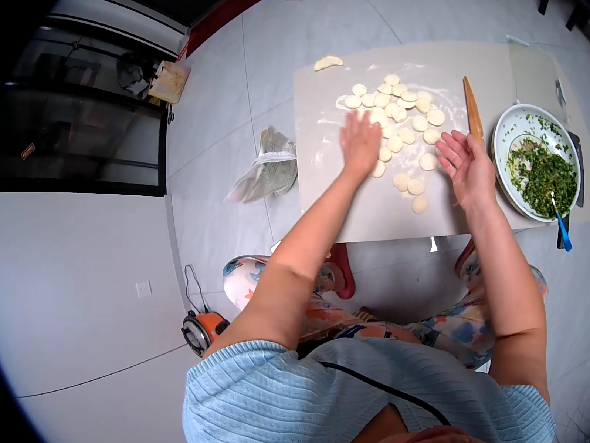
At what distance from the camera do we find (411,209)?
40.7 cm

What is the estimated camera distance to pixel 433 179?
389 mm

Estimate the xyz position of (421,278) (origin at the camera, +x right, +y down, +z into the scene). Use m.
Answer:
(0.435, 0.198, 0.692)

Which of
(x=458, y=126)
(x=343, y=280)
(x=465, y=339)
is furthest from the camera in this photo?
(x=343, y=280)

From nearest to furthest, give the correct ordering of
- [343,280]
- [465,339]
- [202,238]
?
1. [465,339]
2. [343,280]
3. [202,238]

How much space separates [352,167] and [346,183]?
0.112 ft

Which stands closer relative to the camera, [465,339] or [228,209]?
[465,339]

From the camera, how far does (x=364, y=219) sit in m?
0.457

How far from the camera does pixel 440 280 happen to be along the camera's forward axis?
0.656 m

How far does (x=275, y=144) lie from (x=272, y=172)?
94 mm

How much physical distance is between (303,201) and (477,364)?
533 mm

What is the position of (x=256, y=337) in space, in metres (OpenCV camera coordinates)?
(-0.045, 0.124, 0.224)

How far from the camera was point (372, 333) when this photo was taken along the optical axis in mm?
398

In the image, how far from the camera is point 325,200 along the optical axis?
1.284 ft

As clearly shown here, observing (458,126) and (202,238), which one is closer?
(458,126)

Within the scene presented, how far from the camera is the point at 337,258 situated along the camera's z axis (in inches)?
30.36

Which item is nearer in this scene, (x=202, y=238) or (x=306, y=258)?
(x=306, y=258)

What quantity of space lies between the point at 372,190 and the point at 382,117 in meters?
0.160

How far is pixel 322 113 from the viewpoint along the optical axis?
506 mm

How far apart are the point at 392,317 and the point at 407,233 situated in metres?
0.496

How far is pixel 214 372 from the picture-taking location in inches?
7.01

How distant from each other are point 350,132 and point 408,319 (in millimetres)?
681

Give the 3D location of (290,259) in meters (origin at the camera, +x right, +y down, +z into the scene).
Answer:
(-0.007, 0.057, 0.349)
